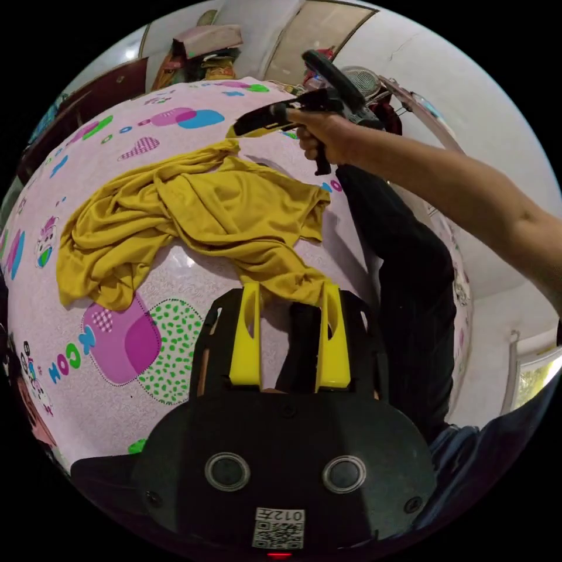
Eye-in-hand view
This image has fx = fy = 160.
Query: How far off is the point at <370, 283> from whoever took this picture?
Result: 318 mm
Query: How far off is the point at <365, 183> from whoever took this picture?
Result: 294 mm
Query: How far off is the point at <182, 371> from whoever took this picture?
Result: 164 mm
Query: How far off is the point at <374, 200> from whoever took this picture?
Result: 280 mm
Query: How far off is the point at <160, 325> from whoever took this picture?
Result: 165 mm
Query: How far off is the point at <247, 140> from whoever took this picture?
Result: 277 mm
